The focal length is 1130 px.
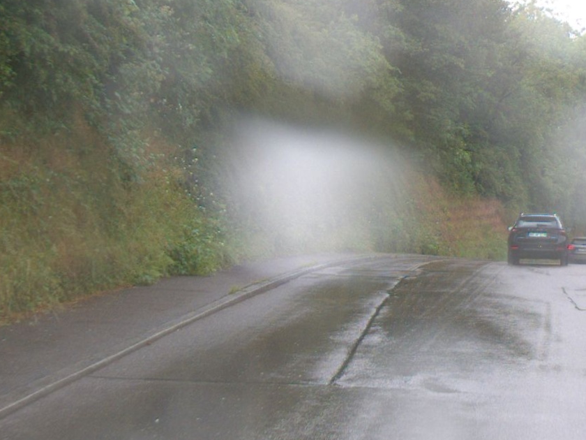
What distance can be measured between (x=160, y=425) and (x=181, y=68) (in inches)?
580

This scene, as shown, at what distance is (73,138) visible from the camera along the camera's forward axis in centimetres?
1677

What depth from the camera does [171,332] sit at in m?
11.9

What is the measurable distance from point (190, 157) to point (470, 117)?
4713 cm

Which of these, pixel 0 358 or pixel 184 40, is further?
pixel 184 40

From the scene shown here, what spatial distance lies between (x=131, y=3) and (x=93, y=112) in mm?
2505

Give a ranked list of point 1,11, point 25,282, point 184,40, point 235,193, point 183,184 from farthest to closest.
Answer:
point 235,193, point 183,184, point 184,40, point 1,11, point 25,282

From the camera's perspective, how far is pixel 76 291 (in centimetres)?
1432

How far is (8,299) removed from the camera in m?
11.9

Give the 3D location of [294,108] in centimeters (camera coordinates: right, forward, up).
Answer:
(3, 3167, 296)

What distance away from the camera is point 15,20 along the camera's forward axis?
13.3m

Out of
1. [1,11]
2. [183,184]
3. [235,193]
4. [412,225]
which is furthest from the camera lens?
[412,225]

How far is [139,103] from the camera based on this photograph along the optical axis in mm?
17975

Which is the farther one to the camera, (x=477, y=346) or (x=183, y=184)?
(x=183, y=184)

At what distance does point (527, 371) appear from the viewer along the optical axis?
31.7 feet

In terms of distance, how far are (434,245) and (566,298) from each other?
36.4m

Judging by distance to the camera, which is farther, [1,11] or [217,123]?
[217,123]

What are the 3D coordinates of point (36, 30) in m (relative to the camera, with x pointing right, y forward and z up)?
(-2.93, 13.45, 2.09)

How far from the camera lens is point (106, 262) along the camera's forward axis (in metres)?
15.4

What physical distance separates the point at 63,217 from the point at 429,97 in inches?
1662

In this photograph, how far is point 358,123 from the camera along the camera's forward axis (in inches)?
1845

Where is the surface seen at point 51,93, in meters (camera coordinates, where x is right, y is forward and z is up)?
(-3.29, 16.06, 1.66)

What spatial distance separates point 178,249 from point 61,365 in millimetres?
9508
